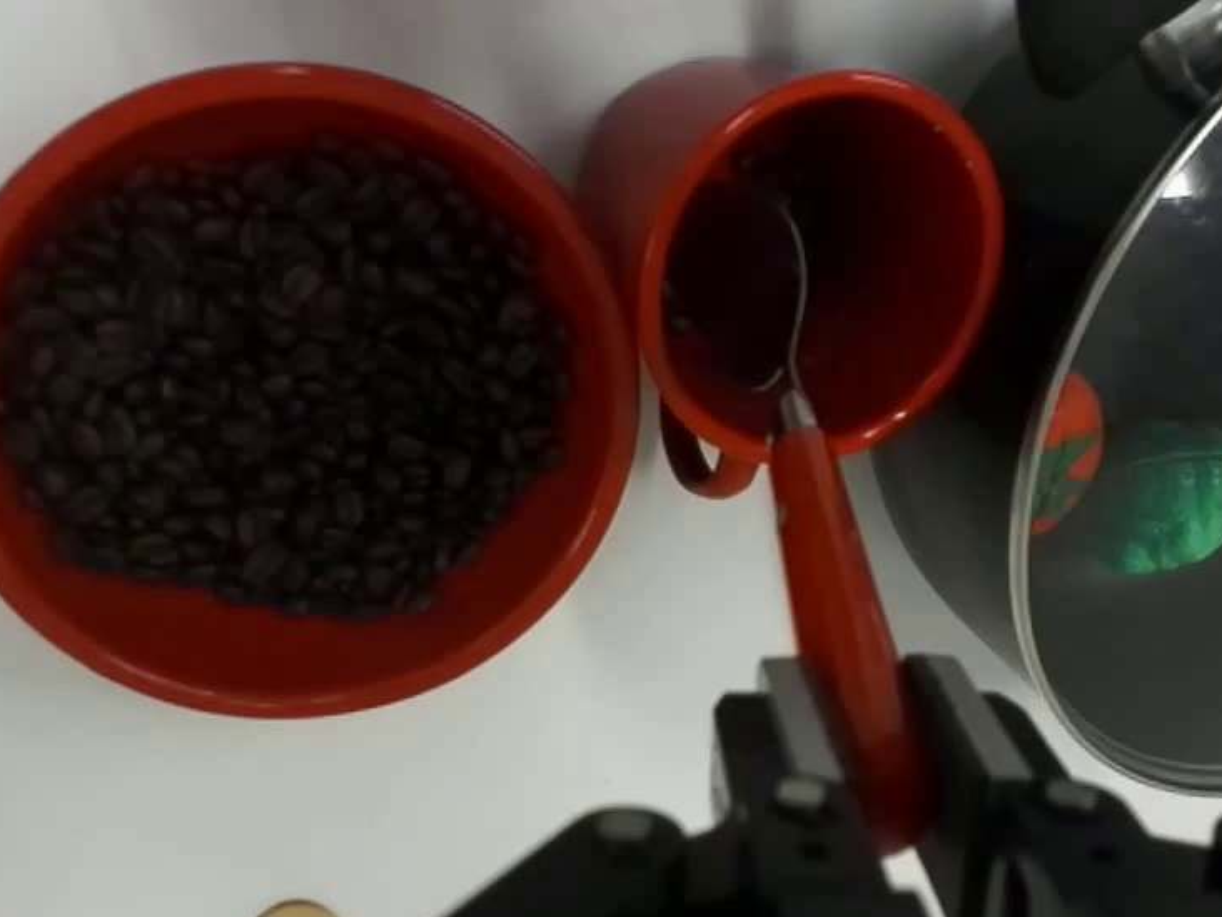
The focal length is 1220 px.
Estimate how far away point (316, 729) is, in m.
0.392
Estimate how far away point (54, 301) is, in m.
0.271
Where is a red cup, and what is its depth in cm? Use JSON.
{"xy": [872, 298], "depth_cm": 29.8}
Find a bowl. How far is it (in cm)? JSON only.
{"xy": [219, 657], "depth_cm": 30.8}
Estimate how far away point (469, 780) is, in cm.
42.1
